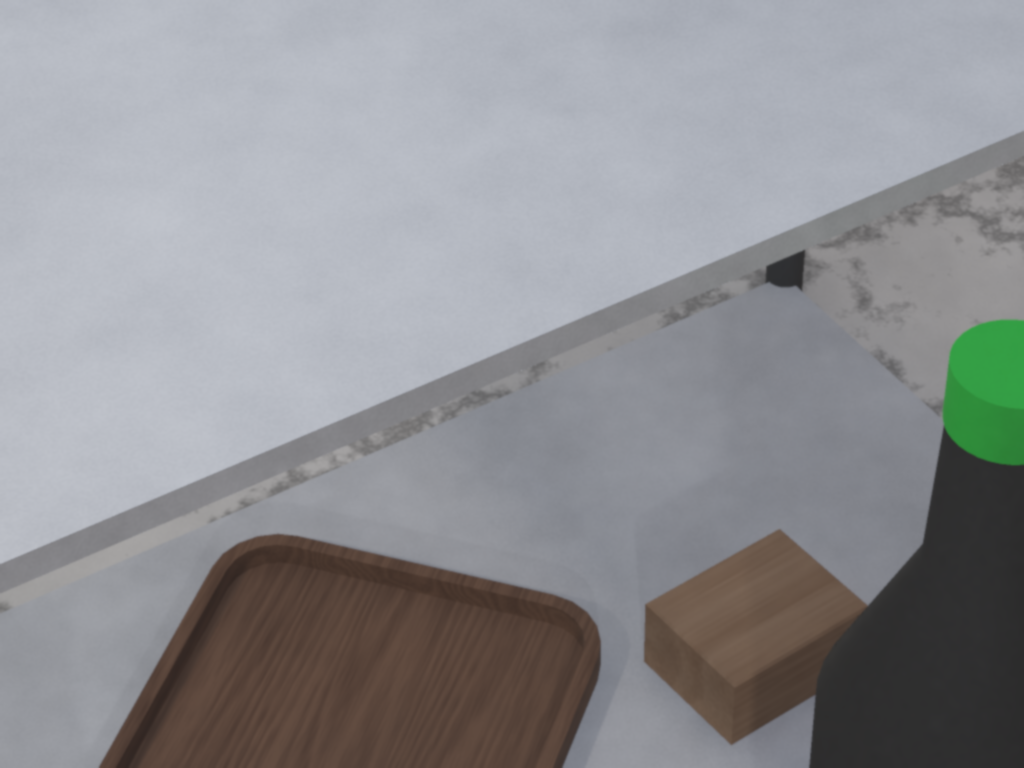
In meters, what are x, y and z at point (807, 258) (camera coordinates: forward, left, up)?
(1.119, -0.119, 0.050)

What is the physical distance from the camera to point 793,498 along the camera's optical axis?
1006 mm

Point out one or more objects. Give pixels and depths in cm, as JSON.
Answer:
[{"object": "block", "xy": [749, 634], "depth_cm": 91.6}]

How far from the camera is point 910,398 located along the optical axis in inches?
41.12

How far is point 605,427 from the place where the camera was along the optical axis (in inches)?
40.75

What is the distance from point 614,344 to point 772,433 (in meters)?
0.083

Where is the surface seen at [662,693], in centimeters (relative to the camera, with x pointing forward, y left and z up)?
(93.8, -5.1, -10.4)

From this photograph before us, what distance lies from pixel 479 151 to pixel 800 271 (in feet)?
1.483

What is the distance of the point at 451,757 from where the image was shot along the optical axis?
0.914 m

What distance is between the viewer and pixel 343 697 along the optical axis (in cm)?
93.4

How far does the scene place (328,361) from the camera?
60.1 cm

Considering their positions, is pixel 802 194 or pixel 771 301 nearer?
pixel 802 194

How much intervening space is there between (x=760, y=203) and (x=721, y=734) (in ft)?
1.061

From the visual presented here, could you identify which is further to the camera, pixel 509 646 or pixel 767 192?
pixel 509 646

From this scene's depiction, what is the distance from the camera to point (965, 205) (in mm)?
1142

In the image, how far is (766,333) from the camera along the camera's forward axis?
1073 millimetres

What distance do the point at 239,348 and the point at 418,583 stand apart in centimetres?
37.1

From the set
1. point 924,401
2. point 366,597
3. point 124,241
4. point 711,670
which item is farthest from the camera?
point 924,401
